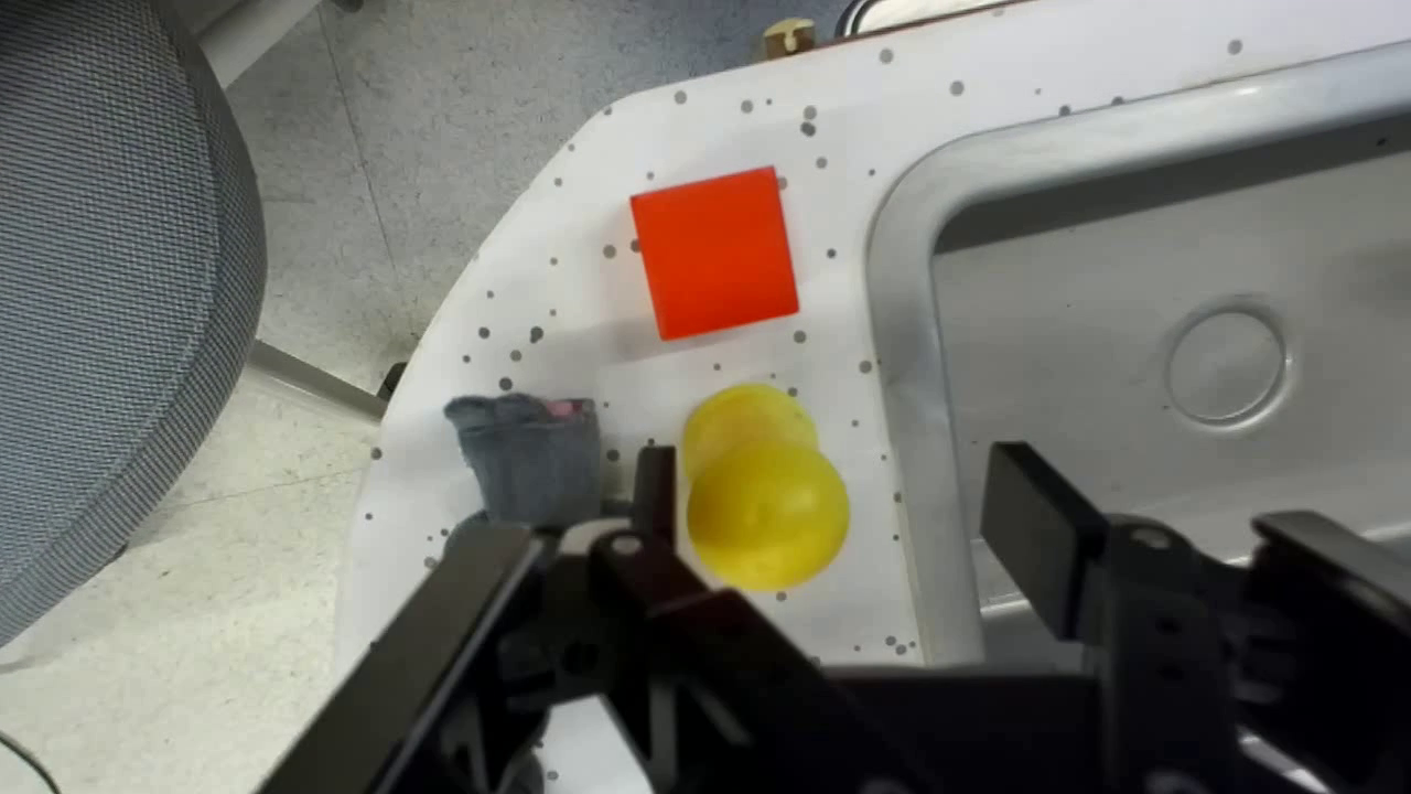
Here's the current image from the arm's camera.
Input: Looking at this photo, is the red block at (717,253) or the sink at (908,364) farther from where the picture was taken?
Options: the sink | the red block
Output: the sink
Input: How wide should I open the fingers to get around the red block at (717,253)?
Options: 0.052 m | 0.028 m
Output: 0.028 m
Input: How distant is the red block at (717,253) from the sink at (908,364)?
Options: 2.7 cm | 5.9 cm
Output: 5.9 cm
